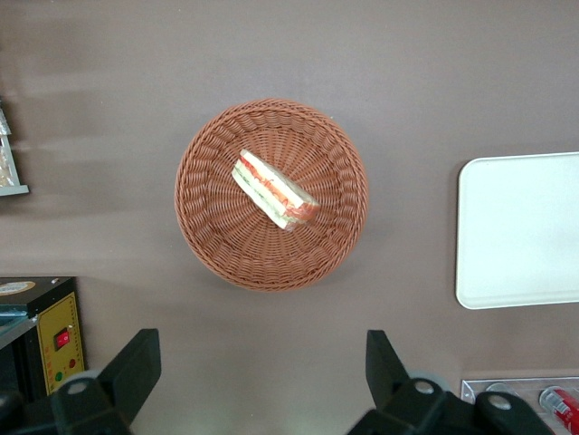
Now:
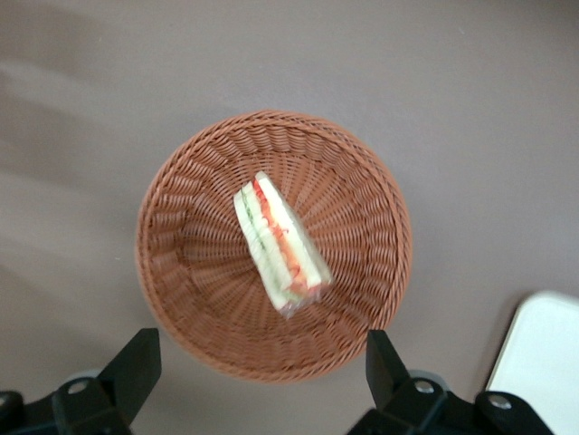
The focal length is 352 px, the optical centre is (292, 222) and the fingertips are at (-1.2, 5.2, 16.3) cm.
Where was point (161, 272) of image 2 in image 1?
[204, 241]
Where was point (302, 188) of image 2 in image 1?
[275, 149]
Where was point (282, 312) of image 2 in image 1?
[287, 229]
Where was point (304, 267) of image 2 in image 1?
[290, 197]
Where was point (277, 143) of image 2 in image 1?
[246, 126]
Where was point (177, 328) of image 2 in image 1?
[229, 273]
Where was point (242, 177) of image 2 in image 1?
[231, 158]
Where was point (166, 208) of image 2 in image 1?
[190, 198]
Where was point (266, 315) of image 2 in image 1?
[284, 245]
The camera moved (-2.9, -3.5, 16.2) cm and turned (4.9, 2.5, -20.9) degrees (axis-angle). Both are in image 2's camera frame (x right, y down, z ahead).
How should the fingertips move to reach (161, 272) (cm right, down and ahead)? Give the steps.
In image 1: (204, 241)
Lens distortion: small
With the camera's turn undone = (204, 241) rotated by (-4.9, -2.5, 20.9) degrees = (181, 235)
Parallax in y = 235 - 272 = -37 px
Pixels from centre = 235 - 222 = 13 px
Depth = (focal length * move down - pixels from centre * move ahead) / parallax = (352 * (-3.5) - 13 * 16.2) / (-37) = (-1232 - 210.6) / (-37) = -1442.6 / (-37) = 39.0 cm
Right of the camera = (x - centre x) * depth / focal length = (161 - 292) * 39.0 / 352 = -14.5 cm
Down from the camera = (y - centre y) * depth / focal length = (272 - 222) * 39.0 / 352 = 5.5 cm
Offset = (right, down, depth) - fingertips = (-14.5, 5.5, 39.0) - (-1.2, 5.2, 16.3) = (-13.3, 0.3, 22.7) cm
Between the fingers? no
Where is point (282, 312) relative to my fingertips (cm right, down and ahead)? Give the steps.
In image 1: (287, 229)
Lens distortion: small
With the camera's turn undone = (287, 229) rotated by (-4.9, -2.5, 20.9) degrees = (264, 254)
Parallax in y = 254 - 312 = -58 px
Pixels from centre = 254 - 222 = 32 px
Depth = (focal length * move down - pixels from centre * move ahead) / parallax = (352 * (-3.5) - 32 * 16.2) / (-58) = (-1232 - 518.4) / (-58) = -1750.4 / (-58) = 30.2 cm
Right of the camera = (x - centre x) * depth / focal length = (282 - 292) * 30.2 / 352 = -0.9 cm
Down from the camera = (y - centre y) * depth / focal length = (312 - 222) * 30.2 / 352 = 7.7 cm
Offset = (right, down, depth) - fingertips = (-0.9, 7.7, 30.2) - (-1.2, 5.2, 16.3) = (0.3, 2.5, 13.9) cm
Between the fingers? no
